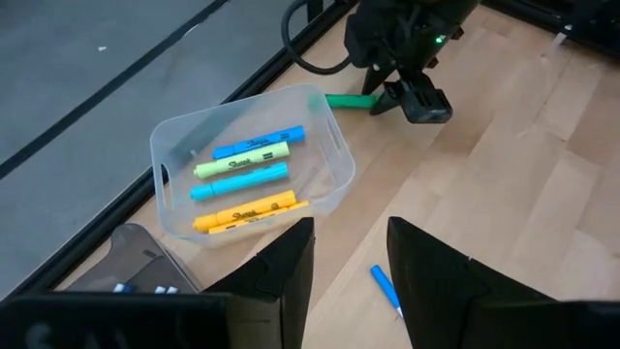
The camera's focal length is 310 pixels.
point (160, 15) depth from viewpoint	1.9 meters
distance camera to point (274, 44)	1.7 meters
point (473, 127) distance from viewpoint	0.4 meters
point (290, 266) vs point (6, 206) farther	Point (6, 206)
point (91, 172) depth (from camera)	1.4 meters
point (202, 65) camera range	1.7 meters
